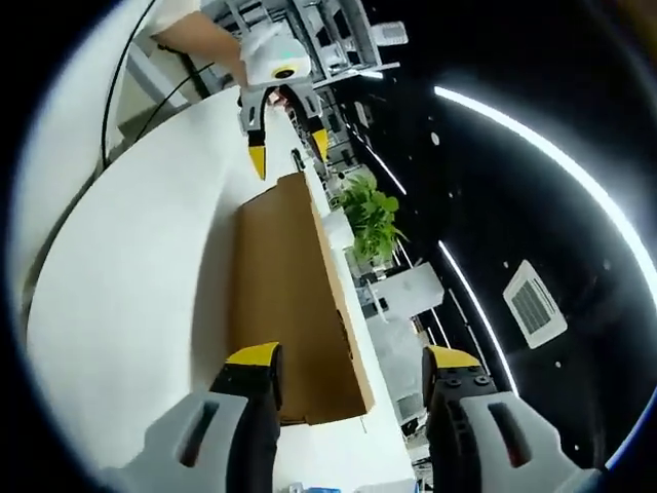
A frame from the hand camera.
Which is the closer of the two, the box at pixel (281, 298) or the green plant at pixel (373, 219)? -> the box
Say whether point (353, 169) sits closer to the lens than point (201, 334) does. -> no
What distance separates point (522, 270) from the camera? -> approximately 1849 mm
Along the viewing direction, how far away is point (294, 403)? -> approximately 128 mm
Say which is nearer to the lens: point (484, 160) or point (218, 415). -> point (218, 415)
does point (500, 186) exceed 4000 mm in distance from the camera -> no
